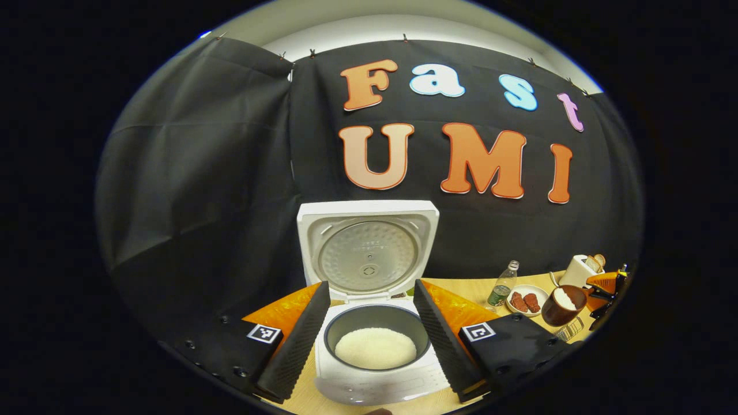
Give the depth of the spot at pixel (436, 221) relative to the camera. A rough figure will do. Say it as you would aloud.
Twenty-nine centimetres

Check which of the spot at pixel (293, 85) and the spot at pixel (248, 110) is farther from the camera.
The spot at pixel (293, 85)

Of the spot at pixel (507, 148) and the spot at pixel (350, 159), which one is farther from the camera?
The spot at pixel (350, 159)

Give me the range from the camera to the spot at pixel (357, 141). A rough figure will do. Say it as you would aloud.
Seventy-five centimetres

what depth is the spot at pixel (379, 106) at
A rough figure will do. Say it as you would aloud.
Sixty-seven centimetres

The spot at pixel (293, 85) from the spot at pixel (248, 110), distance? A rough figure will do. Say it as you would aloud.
Forty centimetres

